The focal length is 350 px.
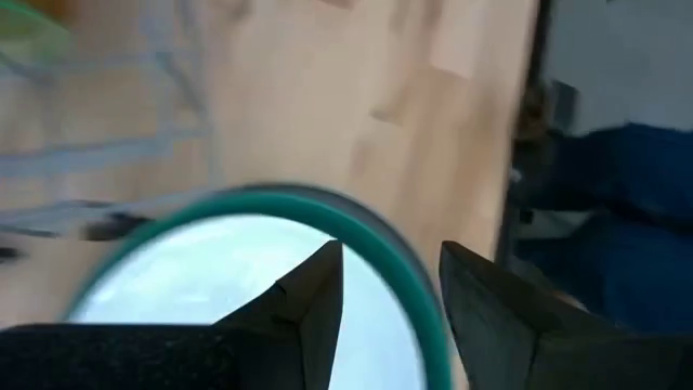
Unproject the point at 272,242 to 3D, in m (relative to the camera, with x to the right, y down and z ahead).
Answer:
(-0.053, 0.030, 0.239)

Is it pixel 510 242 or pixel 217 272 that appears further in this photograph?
pixel 510 242

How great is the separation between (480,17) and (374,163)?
0.20m

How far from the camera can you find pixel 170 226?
0.23 metres

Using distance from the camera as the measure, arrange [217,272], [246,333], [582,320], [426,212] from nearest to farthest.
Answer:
[246,333] → [582,320] → [217,272] → [426,212]

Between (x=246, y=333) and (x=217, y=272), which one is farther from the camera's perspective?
(x=217, y=272)

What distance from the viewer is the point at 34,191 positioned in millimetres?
270

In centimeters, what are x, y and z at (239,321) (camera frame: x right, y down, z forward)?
(-1.9, 2.1, 6.0)

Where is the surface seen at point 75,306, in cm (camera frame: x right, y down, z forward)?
(-20.4, 8.0, 25.7)

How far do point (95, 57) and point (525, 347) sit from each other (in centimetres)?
37.5

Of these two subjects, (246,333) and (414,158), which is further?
(414,158)

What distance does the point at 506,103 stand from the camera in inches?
13.45

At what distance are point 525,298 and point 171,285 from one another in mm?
232

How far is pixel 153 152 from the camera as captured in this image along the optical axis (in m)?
0.29

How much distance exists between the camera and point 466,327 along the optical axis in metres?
0.08

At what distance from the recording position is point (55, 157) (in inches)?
10.91

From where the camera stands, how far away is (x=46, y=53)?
0.964ft

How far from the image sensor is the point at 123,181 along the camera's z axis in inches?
11.03

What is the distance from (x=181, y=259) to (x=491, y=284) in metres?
0.22

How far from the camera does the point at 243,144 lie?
0.30 metres

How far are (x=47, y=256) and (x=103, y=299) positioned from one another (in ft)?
0.26

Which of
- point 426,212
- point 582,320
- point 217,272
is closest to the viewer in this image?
point 582,320

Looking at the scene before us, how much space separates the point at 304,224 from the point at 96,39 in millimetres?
256
